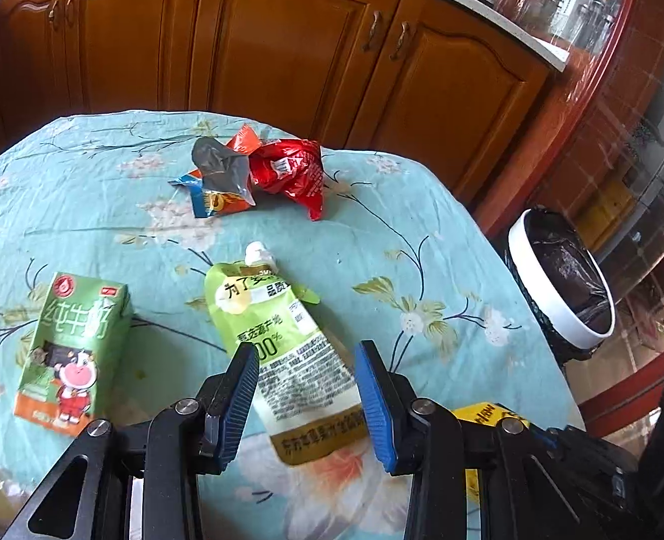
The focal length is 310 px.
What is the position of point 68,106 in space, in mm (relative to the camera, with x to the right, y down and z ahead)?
(-827, -535, 614)

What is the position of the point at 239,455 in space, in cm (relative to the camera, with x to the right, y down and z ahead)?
(-4.5, 9.4, 13.2)

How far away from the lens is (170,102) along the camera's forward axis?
681mm

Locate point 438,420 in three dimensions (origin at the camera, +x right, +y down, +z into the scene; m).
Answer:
(0.029, 0.040, 0.073)

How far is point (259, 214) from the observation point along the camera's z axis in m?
0.239

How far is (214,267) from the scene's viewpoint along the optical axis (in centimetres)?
17.0

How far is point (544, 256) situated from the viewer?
0.401m

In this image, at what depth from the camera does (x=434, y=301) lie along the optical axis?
237 millimetres

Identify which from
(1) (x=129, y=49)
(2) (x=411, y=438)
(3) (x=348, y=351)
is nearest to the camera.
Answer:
(2) (x=411, y=438)

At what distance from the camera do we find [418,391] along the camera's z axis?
0.183m

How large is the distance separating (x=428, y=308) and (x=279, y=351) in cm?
12.9

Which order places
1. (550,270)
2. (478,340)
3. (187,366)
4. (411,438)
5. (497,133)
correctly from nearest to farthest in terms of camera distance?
(411,438)
(187,366)
(478,340)
(550,270)
(497,133)

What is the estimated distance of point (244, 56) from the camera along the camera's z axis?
604mm

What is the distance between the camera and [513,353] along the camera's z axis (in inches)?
8.98

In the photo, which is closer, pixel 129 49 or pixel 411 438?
pixel 411 438

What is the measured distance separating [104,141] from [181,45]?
446 mm

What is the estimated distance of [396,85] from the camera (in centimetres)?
66.5

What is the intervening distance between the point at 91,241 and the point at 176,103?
721mm

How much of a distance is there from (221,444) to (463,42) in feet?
2.769

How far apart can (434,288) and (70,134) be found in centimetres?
53.9

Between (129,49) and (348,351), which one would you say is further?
(129,49)

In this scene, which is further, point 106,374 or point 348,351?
point 348,351

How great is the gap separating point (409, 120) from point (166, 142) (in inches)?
24.45
